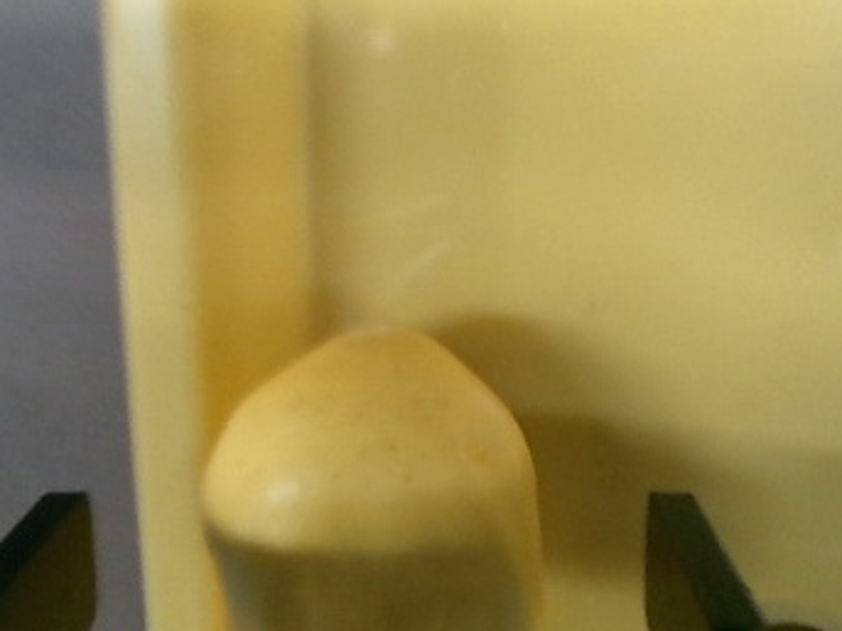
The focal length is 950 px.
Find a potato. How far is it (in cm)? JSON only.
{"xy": [369, 543], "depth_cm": 14.3}
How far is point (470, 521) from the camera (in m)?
0.147
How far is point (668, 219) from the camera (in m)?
0.171
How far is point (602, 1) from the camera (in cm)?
16.9
